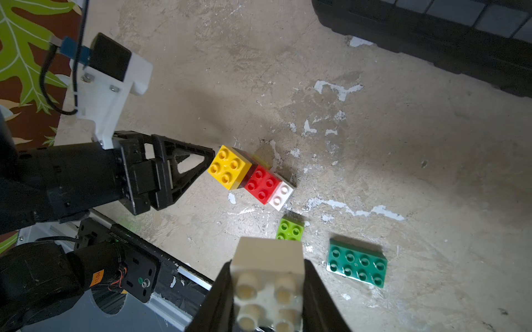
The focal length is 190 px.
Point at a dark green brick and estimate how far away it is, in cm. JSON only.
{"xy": [353, 262], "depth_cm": 22.0}
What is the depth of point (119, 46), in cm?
16.8
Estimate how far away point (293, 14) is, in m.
0.274
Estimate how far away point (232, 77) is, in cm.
29.8
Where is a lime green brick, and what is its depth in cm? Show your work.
Position in the image: (291, 230)
Edges: (278, 227), (302, 233)
Span in pixels = sqrt((302 - 278)**2 + (233 - 227)**2) = 25 px
Physical span ~ 3.1 cm
Depth = focal length * physical span / span in pixels = 190 * 3.1 / 25 = 23.6 cm
